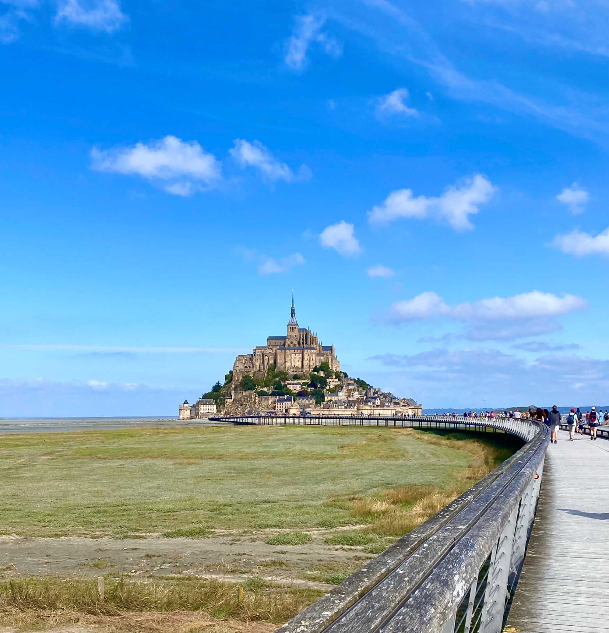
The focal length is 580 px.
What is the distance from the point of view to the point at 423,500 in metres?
17.5

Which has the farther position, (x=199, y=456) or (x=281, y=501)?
(x=199, y=456)

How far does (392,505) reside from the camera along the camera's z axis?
17250mm

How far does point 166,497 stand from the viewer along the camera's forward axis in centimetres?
1944

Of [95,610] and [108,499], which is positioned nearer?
[95,610]

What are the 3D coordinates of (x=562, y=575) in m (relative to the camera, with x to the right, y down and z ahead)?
(2.54, 2.56, 5.73)

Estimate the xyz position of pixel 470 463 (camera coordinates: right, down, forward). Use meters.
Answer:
(9.66, 8.52, 33.72)

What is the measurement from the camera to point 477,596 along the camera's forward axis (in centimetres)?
438

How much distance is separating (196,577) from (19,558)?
4258 millimetres

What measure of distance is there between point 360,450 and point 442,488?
19605 millimetres

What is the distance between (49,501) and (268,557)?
1058 centimetres

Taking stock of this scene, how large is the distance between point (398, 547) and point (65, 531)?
13905 mm

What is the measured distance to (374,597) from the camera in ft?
7.39

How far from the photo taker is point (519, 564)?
6.23 metres

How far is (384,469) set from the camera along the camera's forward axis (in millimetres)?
27969

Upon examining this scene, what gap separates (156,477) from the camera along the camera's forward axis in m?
25.3

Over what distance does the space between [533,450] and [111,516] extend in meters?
11.7

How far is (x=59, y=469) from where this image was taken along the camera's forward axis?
28953 millimetres

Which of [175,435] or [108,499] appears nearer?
[108,499]

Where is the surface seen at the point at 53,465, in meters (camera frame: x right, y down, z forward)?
(-13.39, 7.98, 31.02)

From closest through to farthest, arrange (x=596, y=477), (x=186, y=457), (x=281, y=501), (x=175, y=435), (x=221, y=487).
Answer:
(x=596, y=477), (x=281, y=501), (x=221, y=487), (x=186, y=457), (x=175, y=435)

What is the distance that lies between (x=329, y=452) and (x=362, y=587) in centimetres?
3762

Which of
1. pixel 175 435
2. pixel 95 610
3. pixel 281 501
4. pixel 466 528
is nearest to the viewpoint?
pixel 466 528
